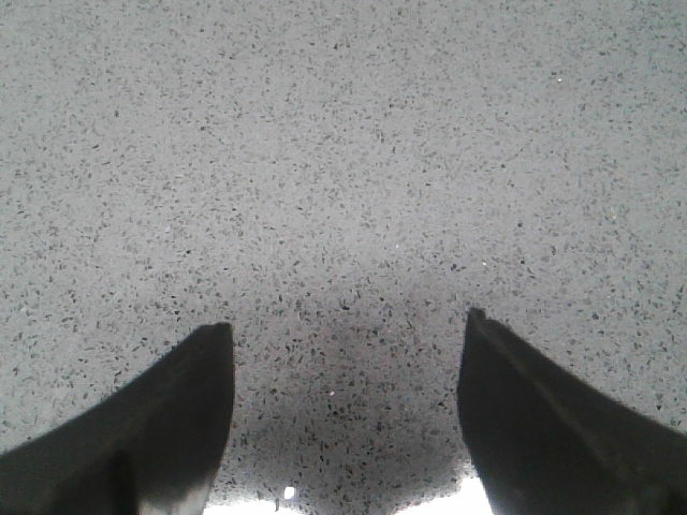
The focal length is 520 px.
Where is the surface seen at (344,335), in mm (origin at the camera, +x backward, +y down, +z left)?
(-248, 48, 0)

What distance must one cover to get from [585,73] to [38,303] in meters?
0.309

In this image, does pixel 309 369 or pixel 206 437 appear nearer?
pixel 206 437

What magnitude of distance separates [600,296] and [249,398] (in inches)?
6.73

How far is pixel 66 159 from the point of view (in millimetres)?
281

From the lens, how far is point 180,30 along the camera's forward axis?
1.012ft

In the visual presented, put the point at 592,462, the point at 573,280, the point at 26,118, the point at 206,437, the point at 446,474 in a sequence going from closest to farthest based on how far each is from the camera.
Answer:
1. the point at 592,462
2. the point at 206,437
3. the point at 446,474
4. the point at 573,280
5. the point at 26,118

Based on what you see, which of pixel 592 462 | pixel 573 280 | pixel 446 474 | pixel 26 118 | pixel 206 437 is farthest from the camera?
pixel 26 118

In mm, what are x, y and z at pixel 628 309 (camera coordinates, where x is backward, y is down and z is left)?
(-250, 36, -134)

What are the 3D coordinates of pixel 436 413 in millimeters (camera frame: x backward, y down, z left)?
(-235, 80, -41)

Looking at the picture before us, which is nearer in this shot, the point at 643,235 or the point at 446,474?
the point at 446,474

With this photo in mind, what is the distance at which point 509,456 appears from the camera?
93 mm

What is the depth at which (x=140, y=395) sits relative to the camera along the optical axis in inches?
3.28

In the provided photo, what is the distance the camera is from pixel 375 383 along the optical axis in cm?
24.0

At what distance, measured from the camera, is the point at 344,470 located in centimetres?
22.8

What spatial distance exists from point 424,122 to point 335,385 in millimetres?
145

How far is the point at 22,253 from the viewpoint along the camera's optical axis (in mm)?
263

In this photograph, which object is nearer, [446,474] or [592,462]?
[592,462]

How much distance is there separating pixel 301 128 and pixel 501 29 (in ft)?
0.430

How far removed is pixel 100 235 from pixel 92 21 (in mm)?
135

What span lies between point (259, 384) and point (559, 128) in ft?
0.667

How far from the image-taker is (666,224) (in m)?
0.264

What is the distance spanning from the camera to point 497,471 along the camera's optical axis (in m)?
0.098
